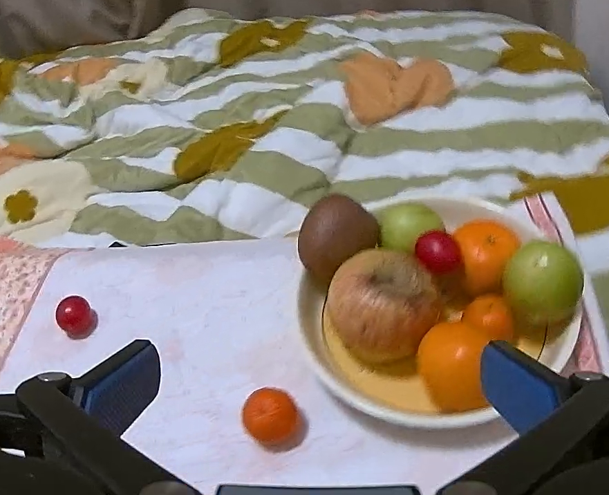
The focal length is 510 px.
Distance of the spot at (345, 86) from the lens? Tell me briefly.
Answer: Measured from the camera, the spot at (345, 86) is 88.7cm away.
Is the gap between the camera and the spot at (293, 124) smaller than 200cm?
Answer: yes
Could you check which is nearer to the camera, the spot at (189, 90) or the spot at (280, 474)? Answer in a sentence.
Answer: The nearer to the camera, of the spot at (189, 90) and the spot at (280, 474), is the spot at (280, 474).
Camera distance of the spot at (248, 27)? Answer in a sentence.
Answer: The picture puts the spot at (248, 27) at a depth of 122.0cm.
